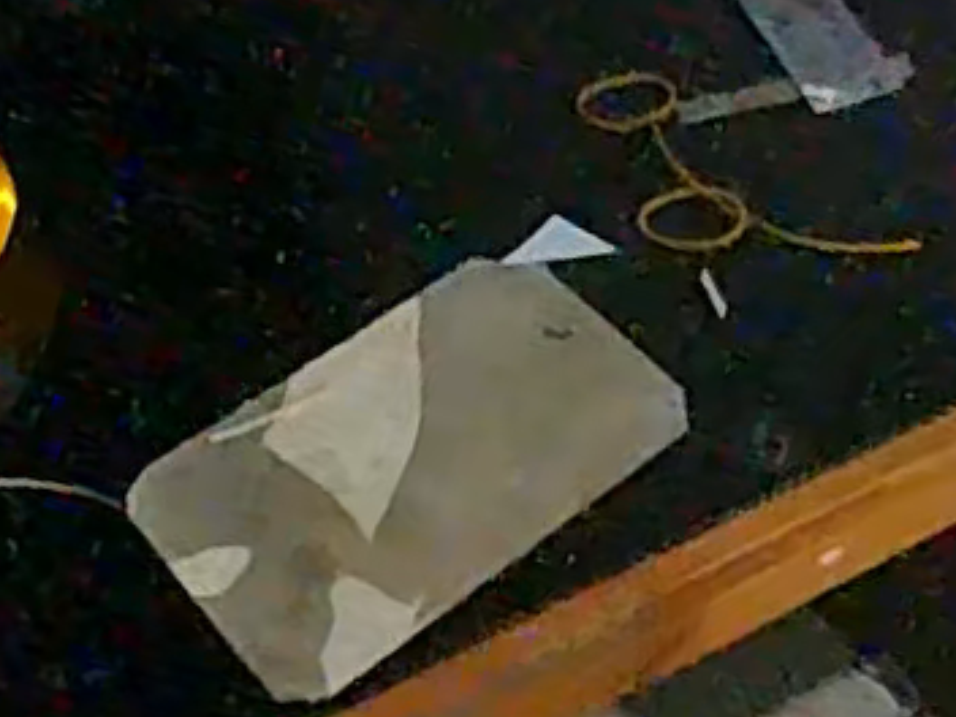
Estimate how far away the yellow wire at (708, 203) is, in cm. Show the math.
Opposite edges: (593, 78), (879, 263)
Physical size: about 11.7 cm
Size in pixels = sqrt((879 - 593)^2 + (263 - 78)^2) = 341 px
Focal length: about 1520 px
Depth = focal length * physical size / size in pixels = 1520 * 11.7 / 341 = 52.2 cm
